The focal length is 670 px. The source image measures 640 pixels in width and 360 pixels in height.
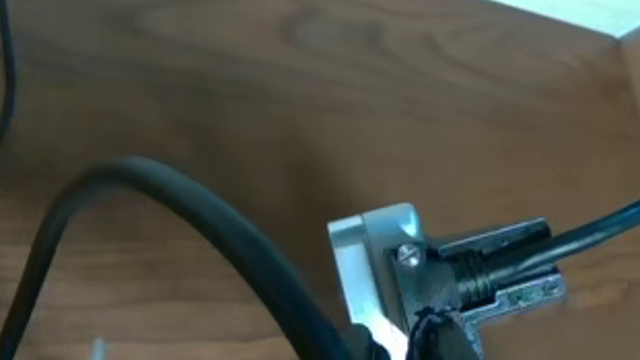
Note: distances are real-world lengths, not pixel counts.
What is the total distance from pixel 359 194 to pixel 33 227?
0.783 feet

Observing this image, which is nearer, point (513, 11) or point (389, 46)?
point (389, 46)

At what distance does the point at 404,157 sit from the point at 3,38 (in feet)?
1.039

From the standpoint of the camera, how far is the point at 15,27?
0.428m

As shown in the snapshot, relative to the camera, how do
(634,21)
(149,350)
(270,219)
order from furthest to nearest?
1. (634,21)
2. (270,219)
3. (149,350)

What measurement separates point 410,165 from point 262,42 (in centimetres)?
16.6

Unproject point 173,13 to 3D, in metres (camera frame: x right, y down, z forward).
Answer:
(-0.105, -0.122, 0.496)

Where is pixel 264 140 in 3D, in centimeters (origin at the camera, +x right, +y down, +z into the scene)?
(-3.9, -3.0, 50.6)

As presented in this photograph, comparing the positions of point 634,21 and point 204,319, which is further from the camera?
point 634,21

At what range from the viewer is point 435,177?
596 millimetres

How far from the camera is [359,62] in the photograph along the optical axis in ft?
1.929

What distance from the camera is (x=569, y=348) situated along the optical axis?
2.056 ft

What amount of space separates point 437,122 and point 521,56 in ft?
0.626

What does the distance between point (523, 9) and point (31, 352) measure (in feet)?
2.056

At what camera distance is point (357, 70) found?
1.915 feet

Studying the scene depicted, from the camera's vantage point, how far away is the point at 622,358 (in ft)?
2.190

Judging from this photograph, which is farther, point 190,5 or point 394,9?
point 394,9

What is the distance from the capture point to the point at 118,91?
1.487ft

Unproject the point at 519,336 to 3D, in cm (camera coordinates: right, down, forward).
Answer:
(18.0, 14.0, 59.3)

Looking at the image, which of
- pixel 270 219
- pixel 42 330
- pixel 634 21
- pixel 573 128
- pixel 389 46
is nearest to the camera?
pixel 42 330

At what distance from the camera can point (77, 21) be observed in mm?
453

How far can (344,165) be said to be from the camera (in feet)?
1.781

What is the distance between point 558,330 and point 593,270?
0.325 feet
